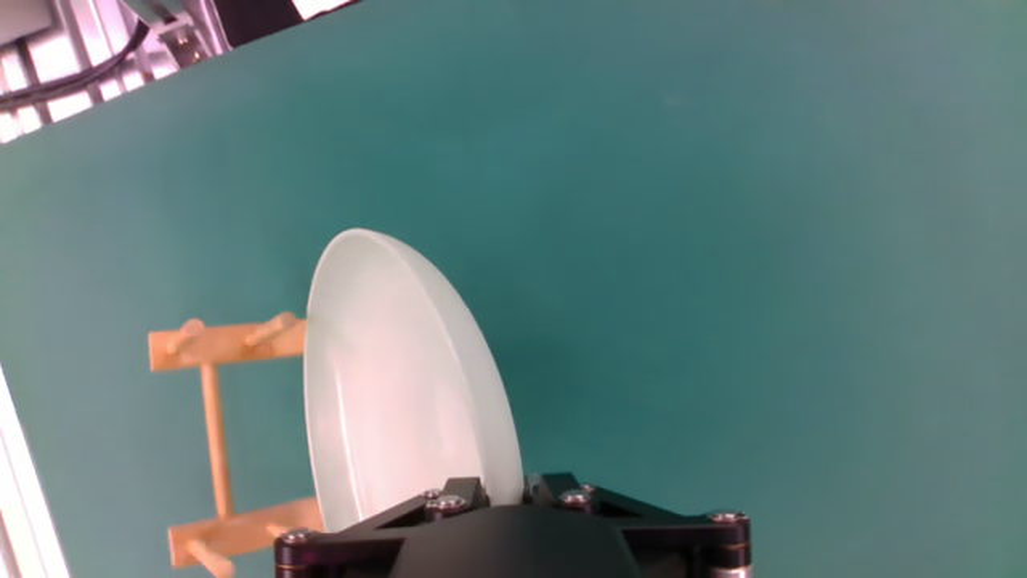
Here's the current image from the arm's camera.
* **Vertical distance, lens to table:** 20 inches
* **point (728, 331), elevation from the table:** 0 inches
